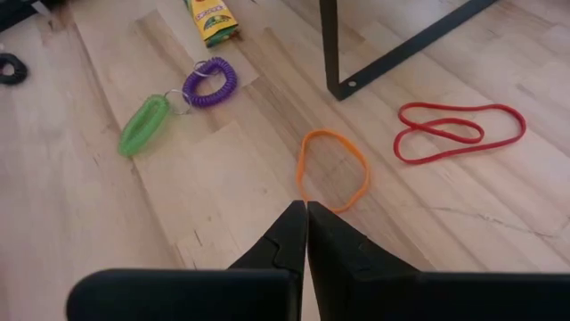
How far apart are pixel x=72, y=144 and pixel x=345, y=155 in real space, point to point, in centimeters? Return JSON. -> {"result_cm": 25.2}
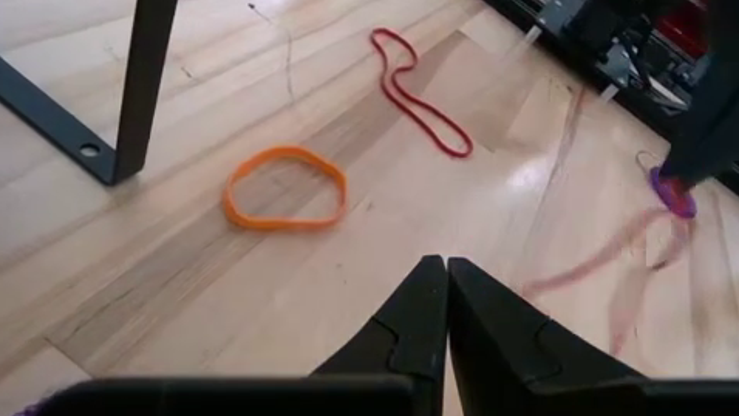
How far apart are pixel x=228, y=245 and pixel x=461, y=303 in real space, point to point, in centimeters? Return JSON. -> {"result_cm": 15.1}
